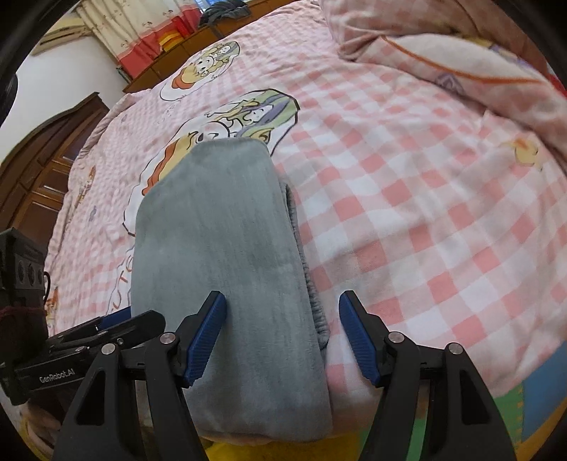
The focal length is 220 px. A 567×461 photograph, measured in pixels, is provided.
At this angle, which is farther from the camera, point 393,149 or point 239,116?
point 239,116

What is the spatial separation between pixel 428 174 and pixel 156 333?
0.22 meters

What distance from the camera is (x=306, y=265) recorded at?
129mm

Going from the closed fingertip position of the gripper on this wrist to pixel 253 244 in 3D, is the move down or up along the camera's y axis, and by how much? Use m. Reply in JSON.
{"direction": "up", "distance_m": 0.032}

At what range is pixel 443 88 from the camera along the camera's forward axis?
16.0 centimetres

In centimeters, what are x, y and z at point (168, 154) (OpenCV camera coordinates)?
(-20.8, -14.8, 33.3)

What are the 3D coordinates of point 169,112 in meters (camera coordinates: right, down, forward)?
(-0.359, -0.389, 0.529)

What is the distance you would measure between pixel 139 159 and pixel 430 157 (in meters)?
0.55

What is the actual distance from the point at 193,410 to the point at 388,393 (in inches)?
4.44

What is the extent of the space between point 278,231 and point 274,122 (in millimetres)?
174

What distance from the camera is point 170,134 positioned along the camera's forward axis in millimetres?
382

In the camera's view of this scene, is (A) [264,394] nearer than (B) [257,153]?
Yes

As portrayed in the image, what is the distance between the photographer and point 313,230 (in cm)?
14.0

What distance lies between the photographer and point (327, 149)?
0.17 m

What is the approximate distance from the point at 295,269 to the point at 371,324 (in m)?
0.05

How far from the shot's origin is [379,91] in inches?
7.82

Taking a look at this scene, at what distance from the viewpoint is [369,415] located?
7.1 cm

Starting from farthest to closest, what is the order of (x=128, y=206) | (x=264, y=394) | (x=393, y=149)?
(x=128, y=206)
(x=393, y=149)
(x=264, y=394)

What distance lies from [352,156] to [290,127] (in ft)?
0.30

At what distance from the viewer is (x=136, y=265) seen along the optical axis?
0.16 m

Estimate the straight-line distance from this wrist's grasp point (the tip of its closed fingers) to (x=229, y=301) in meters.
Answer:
0.04

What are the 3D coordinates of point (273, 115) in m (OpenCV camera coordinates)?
(-0.014, -0.155, 0.246)

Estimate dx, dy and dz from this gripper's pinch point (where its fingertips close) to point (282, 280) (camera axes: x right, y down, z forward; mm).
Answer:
(-2, -14, -18)

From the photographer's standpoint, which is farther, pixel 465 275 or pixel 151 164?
pixel 151 164

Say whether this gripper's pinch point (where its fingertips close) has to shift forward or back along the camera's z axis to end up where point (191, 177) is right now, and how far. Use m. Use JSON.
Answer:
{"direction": "forward", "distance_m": 0.033}

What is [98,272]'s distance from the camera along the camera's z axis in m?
0.26

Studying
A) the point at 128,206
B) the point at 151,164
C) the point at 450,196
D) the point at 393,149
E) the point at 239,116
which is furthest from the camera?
the point at 151,164
